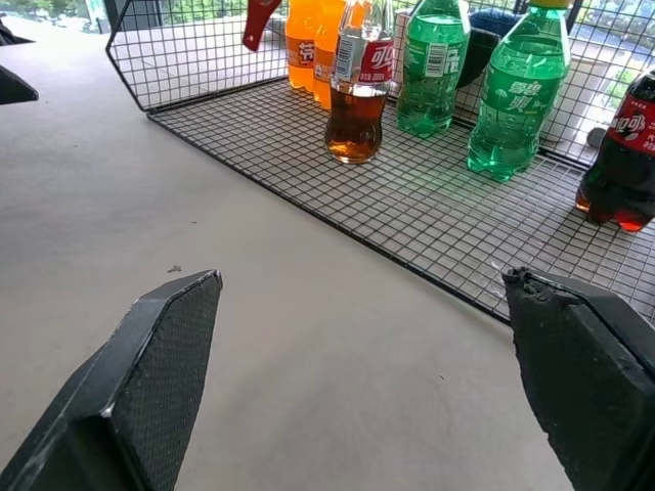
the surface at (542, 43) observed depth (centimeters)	29.6
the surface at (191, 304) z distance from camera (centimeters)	8.6
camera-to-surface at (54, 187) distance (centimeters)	31.5
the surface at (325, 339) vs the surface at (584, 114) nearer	surface at (325, 339)
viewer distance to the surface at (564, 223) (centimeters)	31.8
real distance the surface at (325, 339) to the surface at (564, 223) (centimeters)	22.5
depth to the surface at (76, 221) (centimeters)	28.5
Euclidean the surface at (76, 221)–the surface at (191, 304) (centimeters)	24.9
